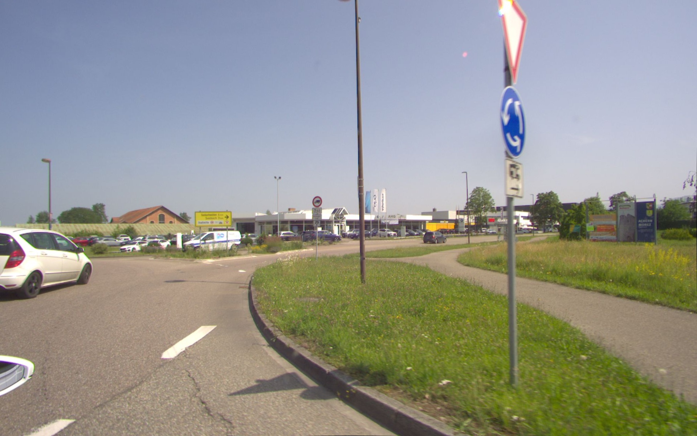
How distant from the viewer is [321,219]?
1904 cm

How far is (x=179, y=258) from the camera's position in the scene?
23031 mm

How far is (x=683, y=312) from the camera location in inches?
261

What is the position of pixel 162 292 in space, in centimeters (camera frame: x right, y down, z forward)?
(-475, 165, 907)

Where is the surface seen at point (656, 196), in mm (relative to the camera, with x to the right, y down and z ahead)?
(28080, -2453, 32524)

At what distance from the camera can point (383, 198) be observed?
58.1 m

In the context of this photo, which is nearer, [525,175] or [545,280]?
[525,175]

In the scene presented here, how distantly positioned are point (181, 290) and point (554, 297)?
9.25 metres

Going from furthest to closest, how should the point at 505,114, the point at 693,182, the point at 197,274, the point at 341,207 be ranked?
1. the point at 341,207
2. the point at 693,182
3. the point at 197,274
4. the point at 505,114

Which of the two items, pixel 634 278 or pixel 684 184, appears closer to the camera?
pixel 634 278

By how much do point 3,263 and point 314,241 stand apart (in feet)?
112

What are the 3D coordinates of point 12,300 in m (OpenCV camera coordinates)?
(-7.26, 1.57, 7.68)

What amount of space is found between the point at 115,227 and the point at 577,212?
8439 cm

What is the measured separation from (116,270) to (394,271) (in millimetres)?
11398

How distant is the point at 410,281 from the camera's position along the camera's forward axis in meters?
10.3

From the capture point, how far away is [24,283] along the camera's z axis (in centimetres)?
785

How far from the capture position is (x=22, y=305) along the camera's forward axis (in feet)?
23.4

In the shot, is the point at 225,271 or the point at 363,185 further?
the point at 225,271

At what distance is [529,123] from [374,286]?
18.9ft

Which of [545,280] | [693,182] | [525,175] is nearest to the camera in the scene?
[525,175]

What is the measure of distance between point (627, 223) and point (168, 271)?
3943cm

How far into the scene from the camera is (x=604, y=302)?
7.68 m

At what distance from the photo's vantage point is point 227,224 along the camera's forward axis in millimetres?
24362
